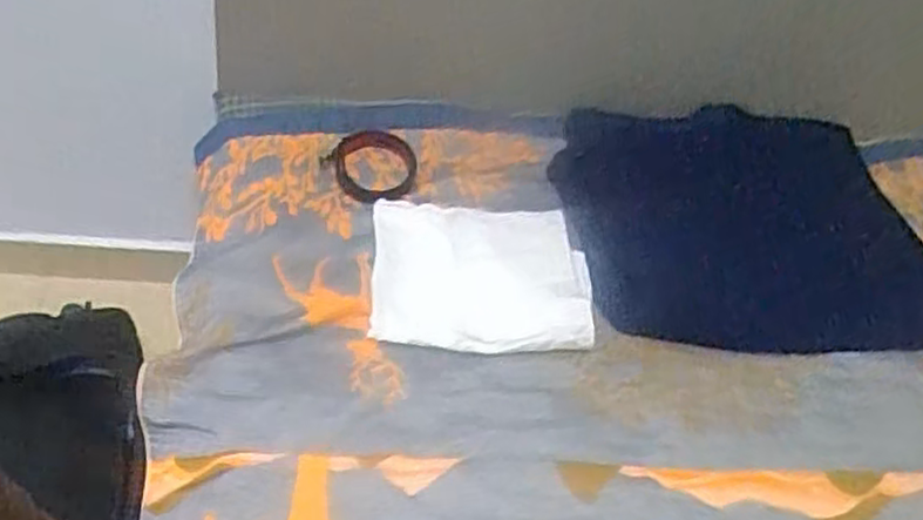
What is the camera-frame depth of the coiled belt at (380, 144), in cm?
127.5
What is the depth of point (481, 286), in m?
1.141
